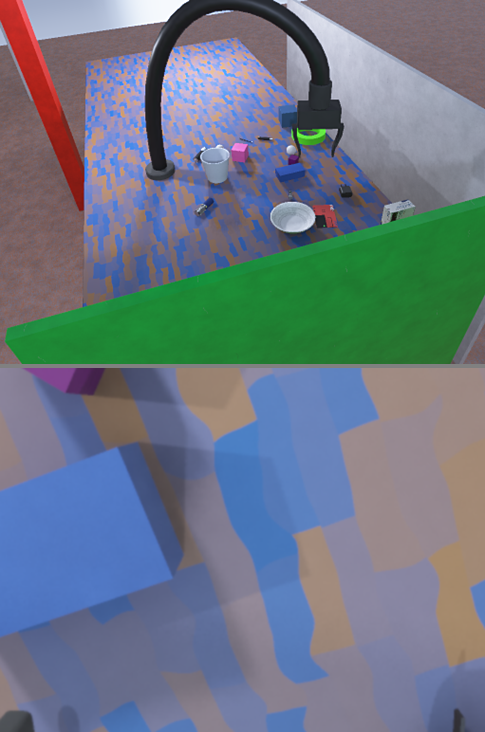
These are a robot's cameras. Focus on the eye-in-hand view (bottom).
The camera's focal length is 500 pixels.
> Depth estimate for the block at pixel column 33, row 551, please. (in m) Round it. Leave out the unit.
0.14
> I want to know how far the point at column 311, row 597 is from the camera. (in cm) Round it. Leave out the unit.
17
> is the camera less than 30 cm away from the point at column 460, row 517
yes
